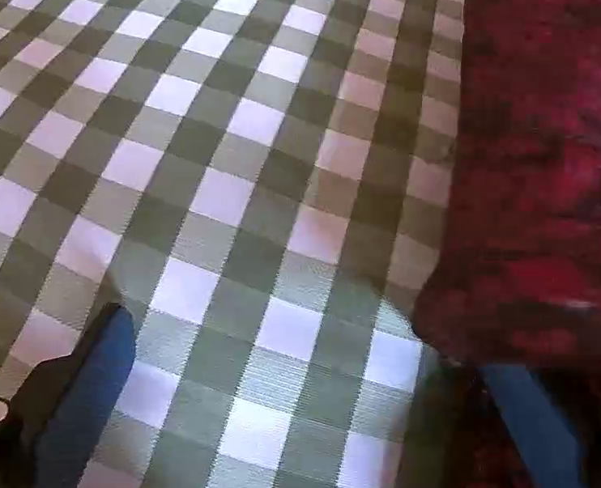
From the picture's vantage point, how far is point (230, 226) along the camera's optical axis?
12.8 cm

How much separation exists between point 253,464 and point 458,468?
47 millimetres

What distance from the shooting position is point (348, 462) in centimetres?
10.6

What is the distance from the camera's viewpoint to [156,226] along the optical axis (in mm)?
124

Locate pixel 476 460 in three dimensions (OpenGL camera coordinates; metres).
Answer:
(0.040, -0.051, -0.102)

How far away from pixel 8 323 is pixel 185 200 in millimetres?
57

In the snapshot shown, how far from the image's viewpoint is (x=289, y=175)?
0.139 meters

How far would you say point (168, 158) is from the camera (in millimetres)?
134

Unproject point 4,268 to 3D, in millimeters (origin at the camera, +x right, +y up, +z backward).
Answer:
(-75, -8, -110)

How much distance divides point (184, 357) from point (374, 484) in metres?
0.052

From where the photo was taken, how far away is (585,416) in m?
0.073

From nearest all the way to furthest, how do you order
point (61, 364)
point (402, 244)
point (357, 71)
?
point (61, 364) → point (402, 244) → point (357, 71)

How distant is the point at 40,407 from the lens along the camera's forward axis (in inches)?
2.92

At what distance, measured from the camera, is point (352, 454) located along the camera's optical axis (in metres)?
0.107

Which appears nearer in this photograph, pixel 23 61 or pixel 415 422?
pixel 415 422

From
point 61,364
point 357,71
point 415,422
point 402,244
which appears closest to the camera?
point 61,364

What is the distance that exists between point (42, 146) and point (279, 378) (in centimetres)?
9.2

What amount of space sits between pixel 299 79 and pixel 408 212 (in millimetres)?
57

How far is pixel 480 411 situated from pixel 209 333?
0.067m

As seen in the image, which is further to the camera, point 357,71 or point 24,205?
point 357,71

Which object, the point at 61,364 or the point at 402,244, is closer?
the point at 61,364

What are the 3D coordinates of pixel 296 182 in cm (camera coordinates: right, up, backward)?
(-0.1, 1.7, -13.8)

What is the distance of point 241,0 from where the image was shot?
17.1cm
